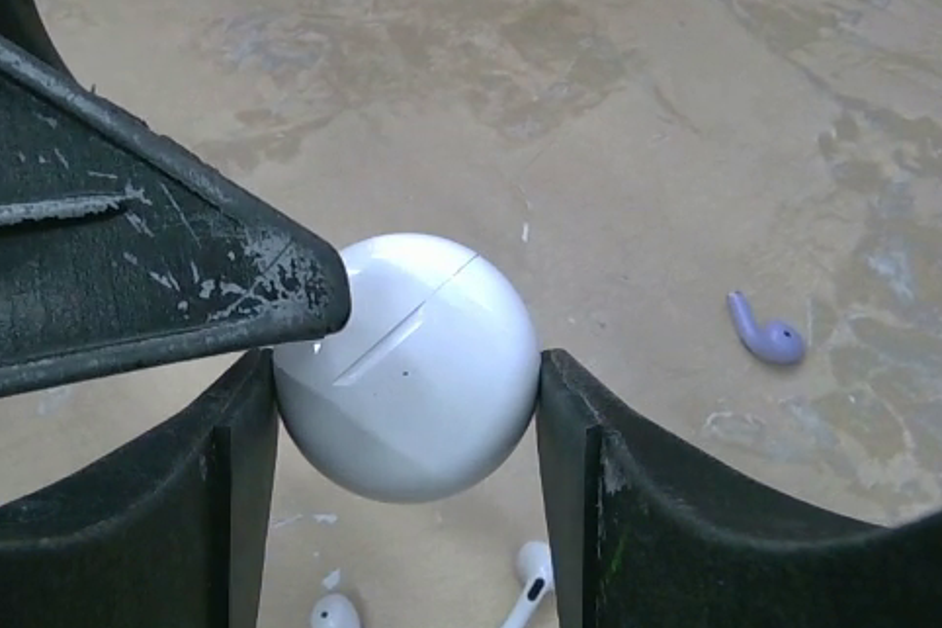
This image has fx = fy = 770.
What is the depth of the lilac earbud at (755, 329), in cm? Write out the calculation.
Actual span ≈ 3.0 cm
Opposite edges: (729, 312), (801, 359)
Span in pixels = √((801 - 729)² + (359 - 312)²) = 86 px
Distance = focal length · actual span / span in pixels = 770 · 3.0 / 86 = 26.9 cm
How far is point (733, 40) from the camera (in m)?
0.358
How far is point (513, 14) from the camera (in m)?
0.393
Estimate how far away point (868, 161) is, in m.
0.311
